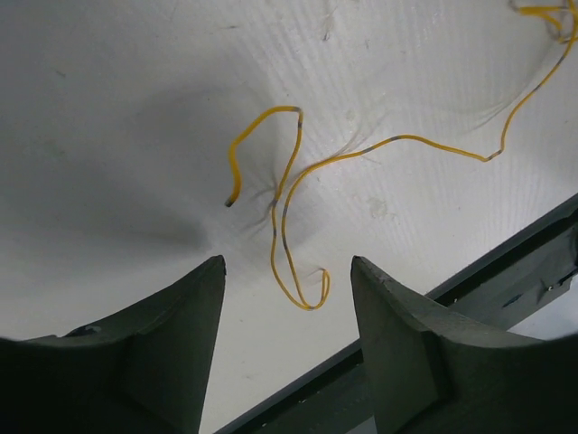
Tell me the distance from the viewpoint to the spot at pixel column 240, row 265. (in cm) 16.9 centimeters
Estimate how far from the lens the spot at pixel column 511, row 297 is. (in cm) 32.3 centimeters
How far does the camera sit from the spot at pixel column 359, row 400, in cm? 33.9 centimeters
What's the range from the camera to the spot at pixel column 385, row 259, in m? 0.212 meters
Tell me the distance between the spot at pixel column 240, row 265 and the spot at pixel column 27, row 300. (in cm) 8.6 centimeters
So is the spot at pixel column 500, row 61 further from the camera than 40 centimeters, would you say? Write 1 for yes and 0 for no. 0
